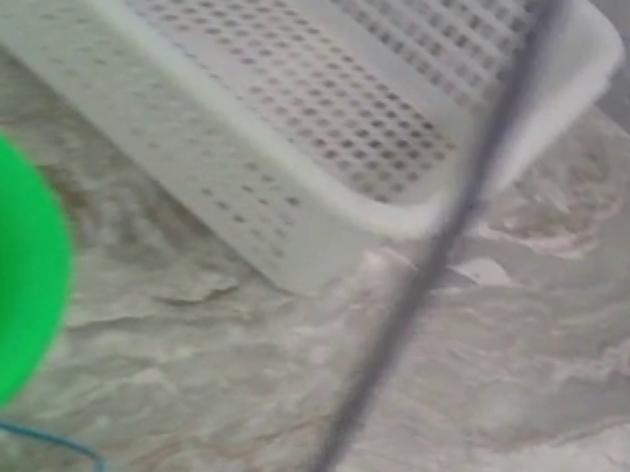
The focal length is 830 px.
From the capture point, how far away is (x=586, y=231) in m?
0.505

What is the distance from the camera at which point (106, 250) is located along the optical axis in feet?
1.221

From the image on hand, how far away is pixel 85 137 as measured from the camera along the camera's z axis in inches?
16.16

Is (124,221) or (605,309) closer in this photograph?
(124,221)

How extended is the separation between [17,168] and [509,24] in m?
0.318

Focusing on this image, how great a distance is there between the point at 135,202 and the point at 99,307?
63 millimetres

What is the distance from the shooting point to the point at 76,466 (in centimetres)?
30.5

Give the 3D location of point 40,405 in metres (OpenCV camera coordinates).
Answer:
(-0.102, 0.064, 0.316)

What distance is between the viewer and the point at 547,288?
0.458 m

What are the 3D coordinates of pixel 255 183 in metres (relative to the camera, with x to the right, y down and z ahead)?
(-0.023, -0.020, 0.331)

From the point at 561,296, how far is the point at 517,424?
100 mm

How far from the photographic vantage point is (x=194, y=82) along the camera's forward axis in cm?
30.1

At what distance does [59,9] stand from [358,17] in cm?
22.5

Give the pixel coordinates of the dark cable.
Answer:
[446, 242]

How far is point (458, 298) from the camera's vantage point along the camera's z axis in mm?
428

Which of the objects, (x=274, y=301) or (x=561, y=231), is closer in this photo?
(x=274, y=301)

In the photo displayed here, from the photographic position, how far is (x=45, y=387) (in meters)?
0.321

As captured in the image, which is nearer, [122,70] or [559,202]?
[122,70]
